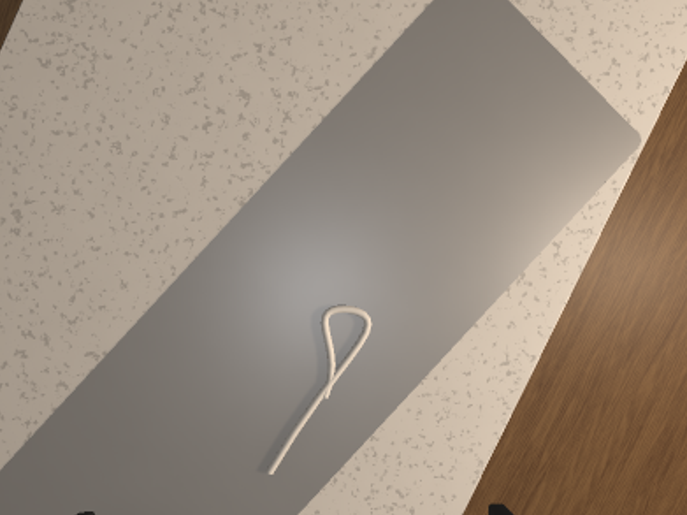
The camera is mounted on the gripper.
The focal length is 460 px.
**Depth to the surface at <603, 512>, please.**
about 125.1 cm

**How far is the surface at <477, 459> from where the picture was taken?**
about 41.8 cm

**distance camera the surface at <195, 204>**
about 40.1 cm

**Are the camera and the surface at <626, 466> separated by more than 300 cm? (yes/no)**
no

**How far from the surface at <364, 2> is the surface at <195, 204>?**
about 22.9 cm

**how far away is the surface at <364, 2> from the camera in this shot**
about 40.4 cm

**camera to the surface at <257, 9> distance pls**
about 40.0 cm

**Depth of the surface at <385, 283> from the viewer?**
about 41.0 cm

